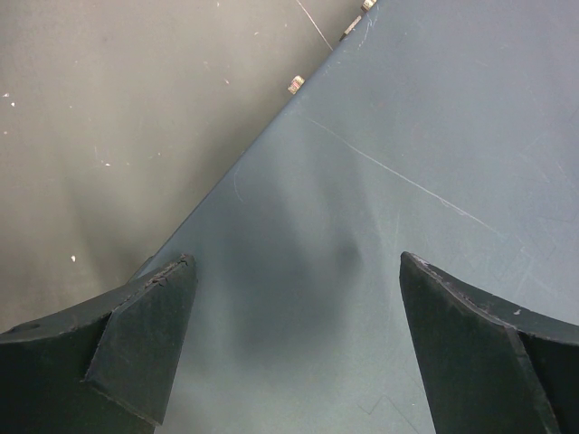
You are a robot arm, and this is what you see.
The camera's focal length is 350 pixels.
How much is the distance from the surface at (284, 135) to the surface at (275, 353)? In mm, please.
About 100 mm
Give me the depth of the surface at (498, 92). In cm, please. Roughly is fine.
About 19 cm
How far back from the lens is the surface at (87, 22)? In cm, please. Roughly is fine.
About 19 cm
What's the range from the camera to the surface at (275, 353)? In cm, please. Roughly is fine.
About 16 cm
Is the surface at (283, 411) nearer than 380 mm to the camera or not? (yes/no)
Yes
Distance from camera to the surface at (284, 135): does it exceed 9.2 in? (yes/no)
No
